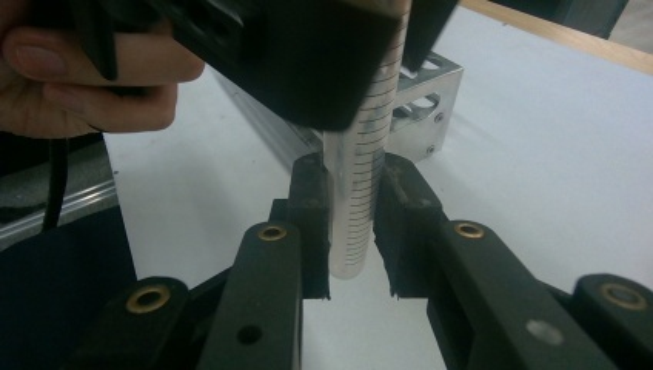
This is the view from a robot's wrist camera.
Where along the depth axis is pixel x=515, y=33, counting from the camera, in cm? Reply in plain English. I'd estimate 42.3 cm.
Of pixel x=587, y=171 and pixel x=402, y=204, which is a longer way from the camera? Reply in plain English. Pixel x=587, y=171.
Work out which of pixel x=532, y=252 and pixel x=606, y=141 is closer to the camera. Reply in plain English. Pixel x=532, y=252, it seems.
